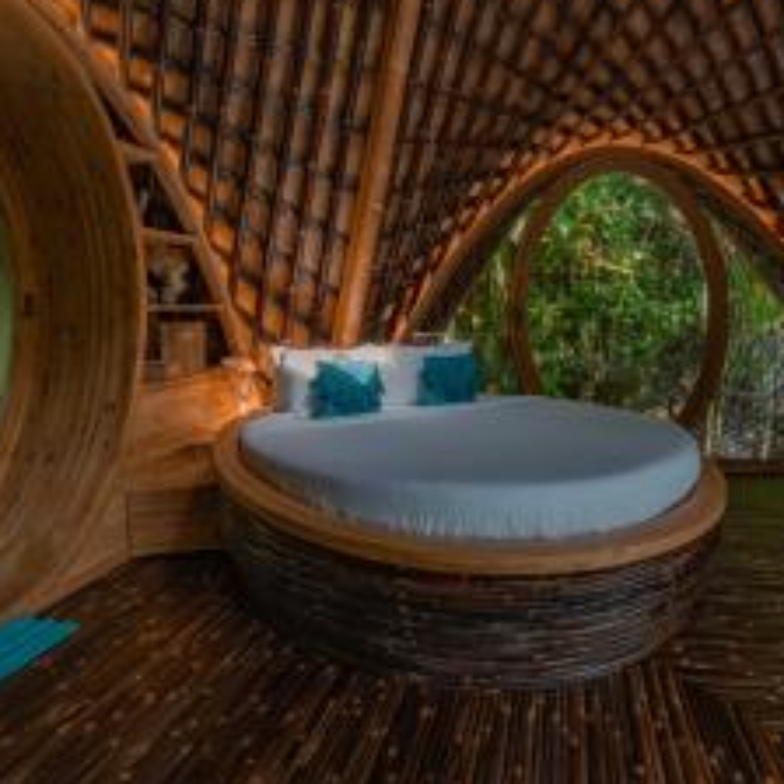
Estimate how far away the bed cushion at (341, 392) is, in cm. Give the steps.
Opposite edges: (308, 389), (383, 389)
Actual span ≈ 35.0 cm
Apparent span = 383 - 308 = 75 px
Focal length ≈ 760 px
Distance = focal length * actual span / apparent span = 760 * 35.0 / 75 = 354.7 cm
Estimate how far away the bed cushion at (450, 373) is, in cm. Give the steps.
Opposite edges: (417, 376), (482, 376)
Actual span ≈ 32.1 cm
Apparent span = 482 - 417 = 65 px
Distance = focal length * actual span / apparent span = 760 * 32.1 / 65 = 375.3 cm
